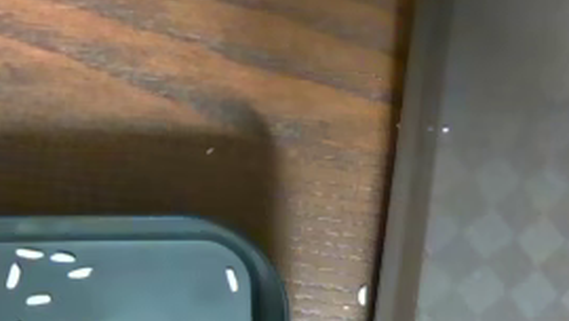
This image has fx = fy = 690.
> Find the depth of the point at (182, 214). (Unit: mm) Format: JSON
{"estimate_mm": 209}
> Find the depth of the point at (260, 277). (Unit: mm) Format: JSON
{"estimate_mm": 208}
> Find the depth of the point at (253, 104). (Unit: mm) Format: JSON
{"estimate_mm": 212}
